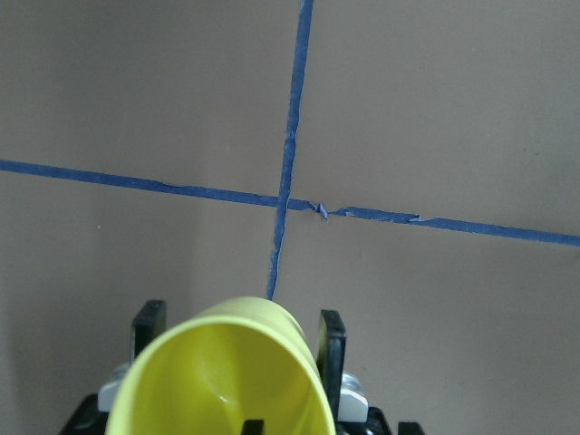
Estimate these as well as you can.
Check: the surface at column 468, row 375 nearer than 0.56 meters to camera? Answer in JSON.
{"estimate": true}
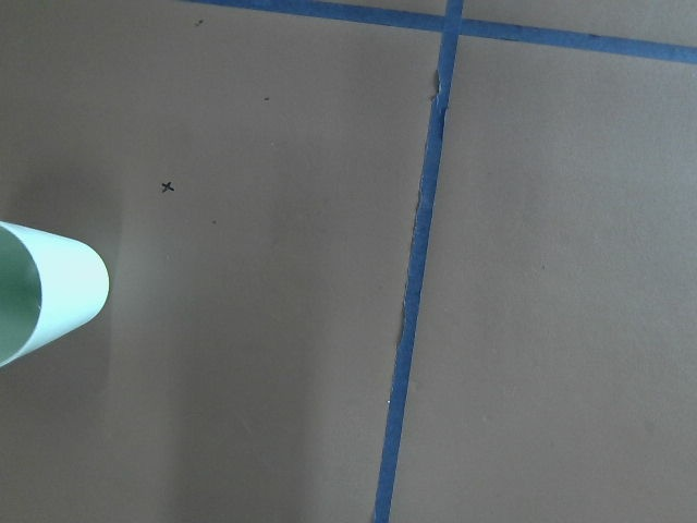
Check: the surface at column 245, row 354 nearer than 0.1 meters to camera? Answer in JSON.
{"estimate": false}
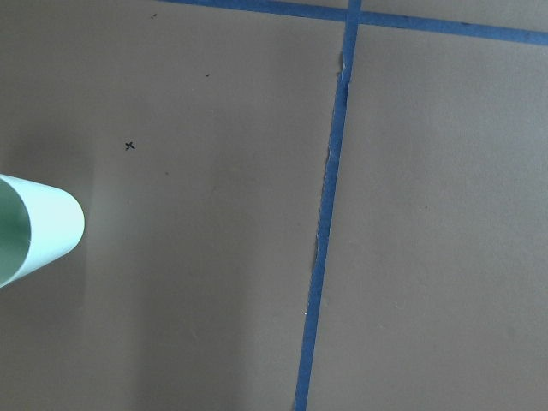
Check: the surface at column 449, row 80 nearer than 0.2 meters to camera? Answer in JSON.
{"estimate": false}
